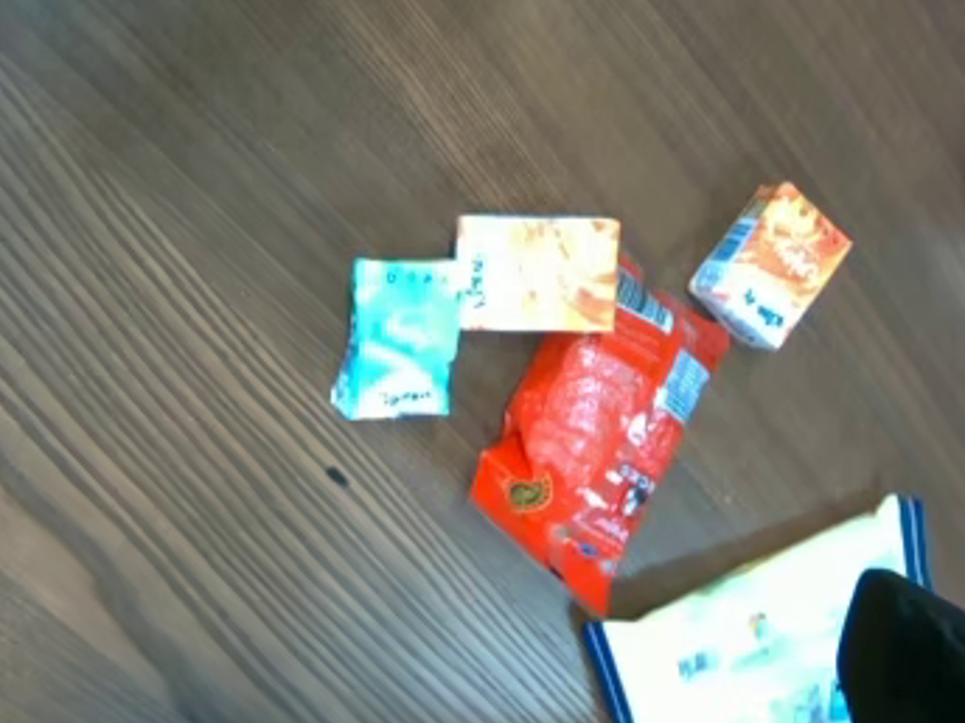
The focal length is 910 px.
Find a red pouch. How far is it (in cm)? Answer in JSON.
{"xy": [570, 469], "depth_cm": 43.0}
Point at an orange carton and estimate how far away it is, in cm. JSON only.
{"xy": [764, 273], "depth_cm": 46.6}
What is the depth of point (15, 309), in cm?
37.7
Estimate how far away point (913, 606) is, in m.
0.083
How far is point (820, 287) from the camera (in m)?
0.475
